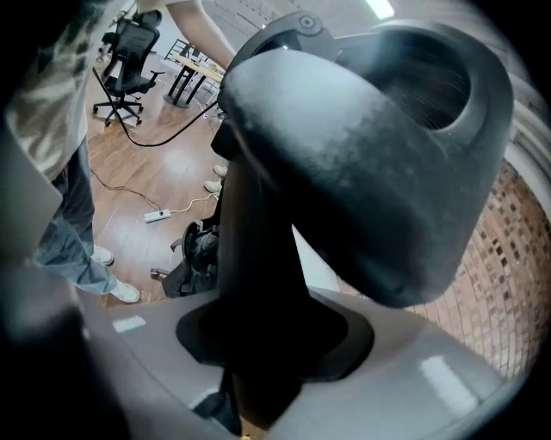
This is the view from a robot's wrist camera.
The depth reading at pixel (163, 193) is 89.8 centimetres.
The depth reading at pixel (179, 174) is 110.4 centimetres.
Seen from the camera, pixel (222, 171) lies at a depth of 157.6 centimetres.
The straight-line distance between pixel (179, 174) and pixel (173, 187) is 20.3 centimetres.
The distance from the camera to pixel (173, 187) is 99.8 centimetres.
